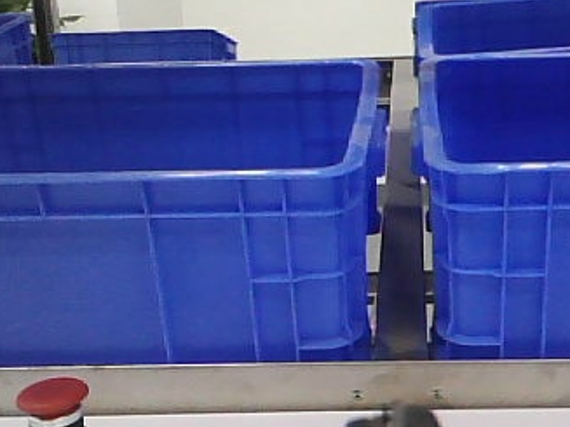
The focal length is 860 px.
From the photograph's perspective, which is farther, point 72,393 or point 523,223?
point 523,223

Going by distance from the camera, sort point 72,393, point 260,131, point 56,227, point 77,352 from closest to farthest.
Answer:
point 72,393, point 56,227, point 77,352, point 260,131

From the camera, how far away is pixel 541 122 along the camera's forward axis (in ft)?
2.68

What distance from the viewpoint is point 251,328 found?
0.61 meters

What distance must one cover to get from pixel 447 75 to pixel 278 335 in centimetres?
34.0

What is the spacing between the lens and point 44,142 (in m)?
0.90

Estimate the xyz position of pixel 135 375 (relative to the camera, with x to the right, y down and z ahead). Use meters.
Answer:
(-0.106, 0.116, 0.623)

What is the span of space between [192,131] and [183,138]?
0.47 inches

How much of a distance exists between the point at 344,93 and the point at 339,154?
0.202 ft

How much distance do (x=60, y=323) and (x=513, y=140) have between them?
45.6 cm

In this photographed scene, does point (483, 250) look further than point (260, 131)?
No

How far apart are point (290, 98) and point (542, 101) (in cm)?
24.5

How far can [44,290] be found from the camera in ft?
2.03

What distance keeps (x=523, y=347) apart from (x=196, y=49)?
1.78m

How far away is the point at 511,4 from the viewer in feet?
3.53

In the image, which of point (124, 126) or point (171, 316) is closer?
point (171, 316)

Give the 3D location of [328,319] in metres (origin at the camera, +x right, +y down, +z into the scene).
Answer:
(0.030, 0.074, 0.598)

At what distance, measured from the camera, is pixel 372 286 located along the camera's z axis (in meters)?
0.70

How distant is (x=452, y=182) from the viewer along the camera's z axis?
0.54m

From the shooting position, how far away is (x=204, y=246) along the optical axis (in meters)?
0.59

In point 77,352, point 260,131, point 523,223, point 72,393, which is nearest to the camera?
point 72,393

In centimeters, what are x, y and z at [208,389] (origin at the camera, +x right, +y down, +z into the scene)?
(-5.4, 12.6, 61.8)

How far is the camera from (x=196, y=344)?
62.0 cm
